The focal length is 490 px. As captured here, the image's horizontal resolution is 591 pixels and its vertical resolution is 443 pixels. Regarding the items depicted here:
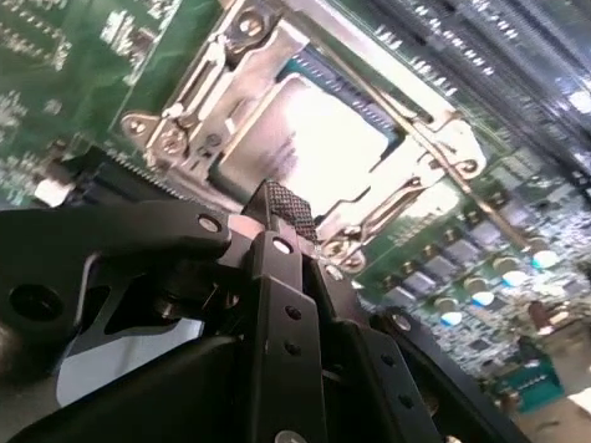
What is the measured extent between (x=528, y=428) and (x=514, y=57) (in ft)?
0.55

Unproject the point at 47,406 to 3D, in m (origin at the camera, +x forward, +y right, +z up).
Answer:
(0.064, -0.034, -0.025)

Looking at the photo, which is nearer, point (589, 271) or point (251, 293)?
point (251, 293)

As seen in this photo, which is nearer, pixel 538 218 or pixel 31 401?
pixel 31 401

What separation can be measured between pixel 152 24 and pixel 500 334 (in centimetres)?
18.1

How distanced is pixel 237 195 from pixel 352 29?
6.4cm

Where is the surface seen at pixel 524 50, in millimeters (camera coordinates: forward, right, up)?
(138, 62, 46)

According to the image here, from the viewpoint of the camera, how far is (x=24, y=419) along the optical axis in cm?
6.1

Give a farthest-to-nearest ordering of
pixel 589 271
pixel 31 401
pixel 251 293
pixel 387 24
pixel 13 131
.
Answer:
pixel 589 271
pixel 13 131
pixel 387 24
pixel 251 293
pixel 31 401

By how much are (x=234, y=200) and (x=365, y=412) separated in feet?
0.33

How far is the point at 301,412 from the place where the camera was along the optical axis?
0.07 metres

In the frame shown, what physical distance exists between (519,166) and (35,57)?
0.512 ft

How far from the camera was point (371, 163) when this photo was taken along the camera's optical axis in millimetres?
157

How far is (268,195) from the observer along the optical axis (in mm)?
147

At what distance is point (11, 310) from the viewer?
0.06 metres

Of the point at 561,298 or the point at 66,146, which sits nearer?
the point at 66,146

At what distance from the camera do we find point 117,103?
0.15 m

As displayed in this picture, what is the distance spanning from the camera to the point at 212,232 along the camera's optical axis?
0.358ft

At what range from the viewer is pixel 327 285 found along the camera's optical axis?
0.390 ft

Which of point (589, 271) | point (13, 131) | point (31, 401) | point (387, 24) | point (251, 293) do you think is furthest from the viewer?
point (589, 271)

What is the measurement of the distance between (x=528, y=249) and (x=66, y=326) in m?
0.16

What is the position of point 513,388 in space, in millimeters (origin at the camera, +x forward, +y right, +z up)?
(231, 100, -77)

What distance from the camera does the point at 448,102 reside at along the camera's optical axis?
0.15m
